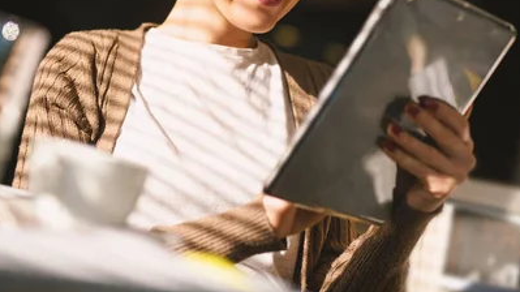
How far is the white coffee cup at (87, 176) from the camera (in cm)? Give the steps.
Edge pixels: (28, 160), (139, 197)
Real span ≈ 10.6 cm
Span in pixels = sqrt((139 - 28)^2 + (197 - 160)^2) = 117 px
Focal length ≈ 830 px
Depth = focal length * real span / span in pixels = 830 * 10.6 / 117 = 75.2 cm
